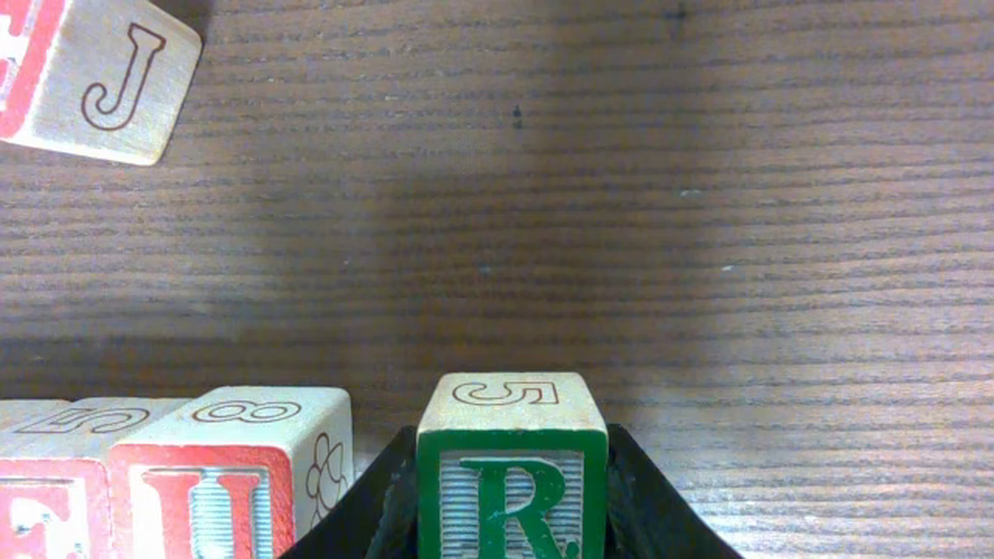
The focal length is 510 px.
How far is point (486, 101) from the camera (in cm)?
10.2
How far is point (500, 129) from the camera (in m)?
0.103
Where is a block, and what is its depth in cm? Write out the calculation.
Pixel: (513, 432)
Endpoints: (417, 465), (606, 465)
Apparent size = 606 - 417 = 189 px
Actual size ≈ 2.8 cm
Depth = focal length · actual size / apparent size = 510 · 2.8 / 189 = 7.6 cm
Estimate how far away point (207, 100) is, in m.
0.104
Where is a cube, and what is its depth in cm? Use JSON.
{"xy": [98, 55], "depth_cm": 8.1}
